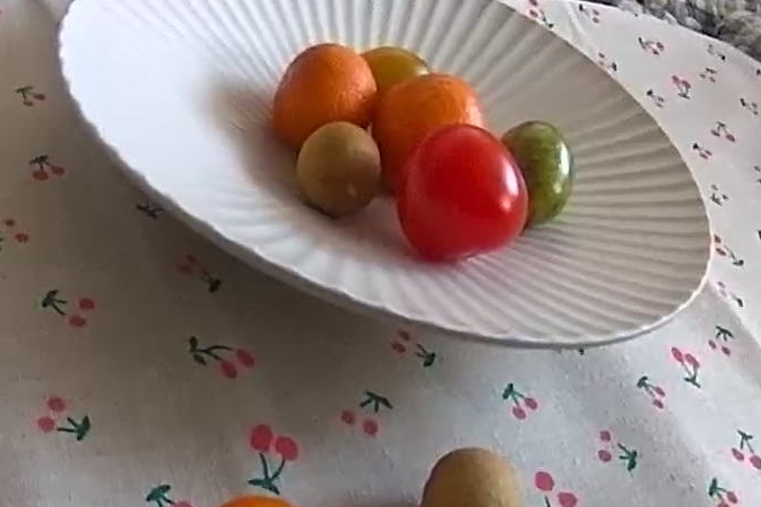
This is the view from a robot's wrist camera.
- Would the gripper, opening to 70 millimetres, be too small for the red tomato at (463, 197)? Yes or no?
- no
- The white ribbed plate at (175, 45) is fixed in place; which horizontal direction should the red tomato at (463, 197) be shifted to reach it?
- left
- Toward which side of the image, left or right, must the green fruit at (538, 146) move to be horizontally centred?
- left
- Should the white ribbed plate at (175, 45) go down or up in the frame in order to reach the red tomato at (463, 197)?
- down
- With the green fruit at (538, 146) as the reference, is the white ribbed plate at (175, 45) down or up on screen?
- up
